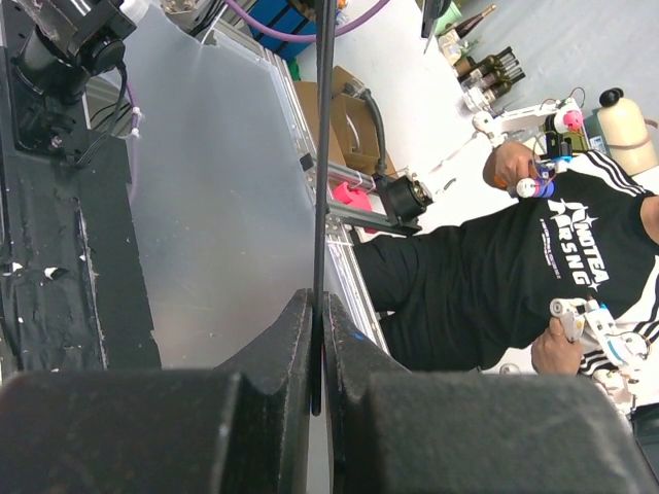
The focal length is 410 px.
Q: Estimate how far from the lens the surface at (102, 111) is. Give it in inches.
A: 19 inches
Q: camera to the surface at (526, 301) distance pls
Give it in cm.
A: 91 centimeters
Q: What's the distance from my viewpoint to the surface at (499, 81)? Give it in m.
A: 2.10 meters
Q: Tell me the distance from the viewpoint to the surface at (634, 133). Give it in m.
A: 1.62 meters
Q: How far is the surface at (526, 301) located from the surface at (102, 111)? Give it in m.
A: 0.89 meters
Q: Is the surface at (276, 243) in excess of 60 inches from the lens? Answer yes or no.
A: no
